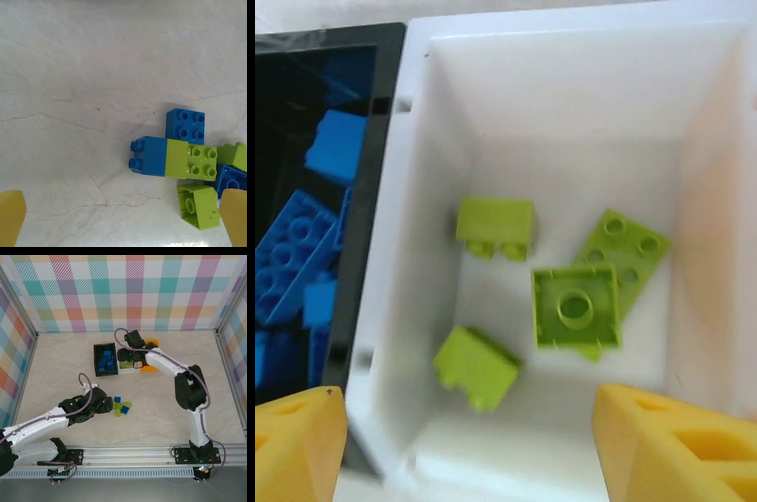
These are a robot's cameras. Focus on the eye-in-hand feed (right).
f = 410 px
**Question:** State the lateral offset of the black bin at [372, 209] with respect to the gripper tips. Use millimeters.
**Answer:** About 32 mm to the left.

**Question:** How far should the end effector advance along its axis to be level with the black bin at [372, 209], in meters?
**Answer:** The black bin at [372, 209] is 0.066 m ahead.

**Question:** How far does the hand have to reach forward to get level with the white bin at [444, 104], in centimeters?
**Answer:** Roughly 10.8 cm ahead of the tips.

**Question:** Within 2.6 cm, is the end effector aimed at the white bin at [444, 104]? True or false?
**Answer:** False.

